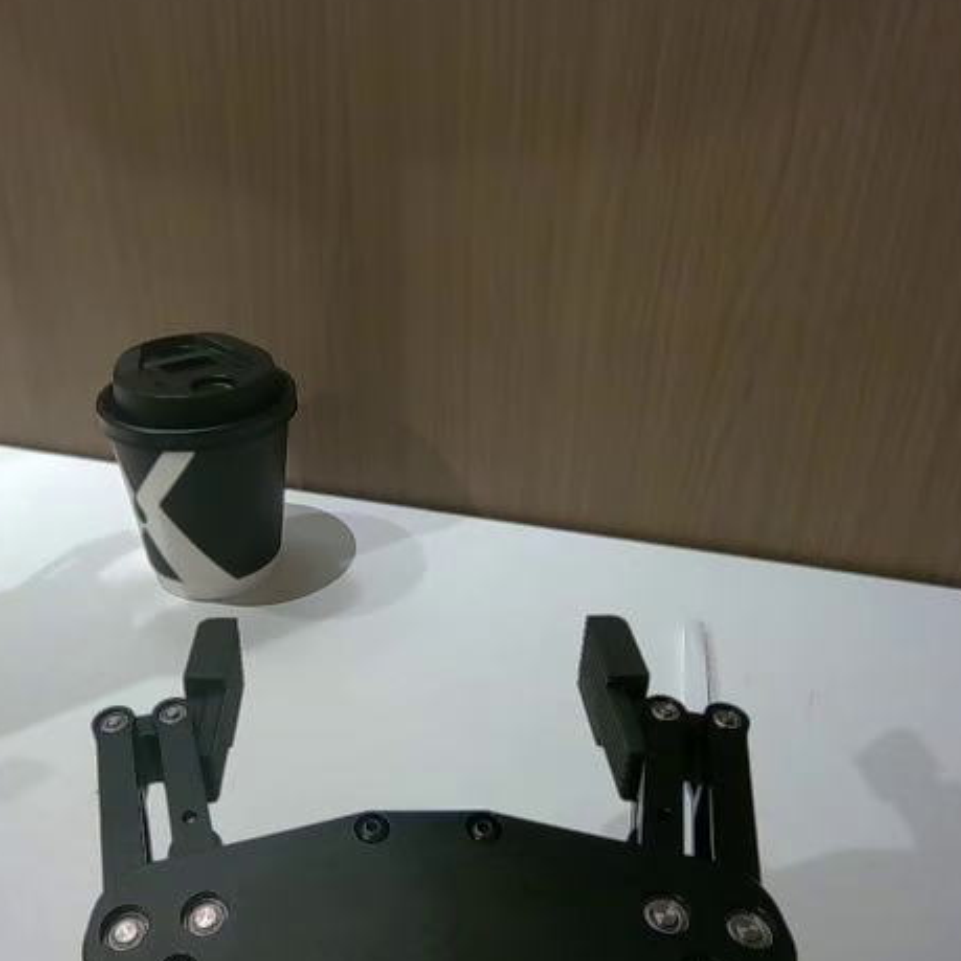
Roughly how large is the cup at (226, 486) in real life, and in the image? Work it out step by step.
Real span ≈ 12.3 cm
Edges: (174, 335), (259, 580)
Span in pixels = √((259 − 174)² + (580 − 335)²) = 259 px
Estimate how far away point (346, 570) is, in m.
0.415
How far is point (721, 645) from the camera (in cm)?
36.0
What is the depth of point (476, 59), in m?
0.352
